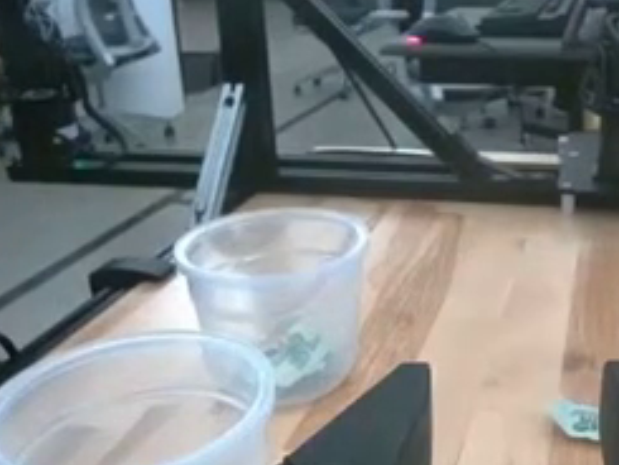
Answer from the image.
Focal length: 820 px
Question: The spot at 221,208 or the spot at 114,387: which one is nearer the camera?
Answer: The spot at 114,387

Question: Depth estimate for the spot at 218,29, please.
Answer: 30.7 inches

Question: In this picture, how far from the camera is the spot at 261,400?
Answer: 12.2 inches

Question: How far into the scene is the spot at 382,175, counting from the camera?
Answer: 31.8 inches

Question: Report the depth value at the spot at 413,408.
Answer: 3.5 inches

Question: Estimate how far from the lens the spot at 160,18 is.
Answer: 156.7 inches

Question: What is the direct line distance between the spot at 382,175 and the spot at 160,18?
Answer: 133.5 inches

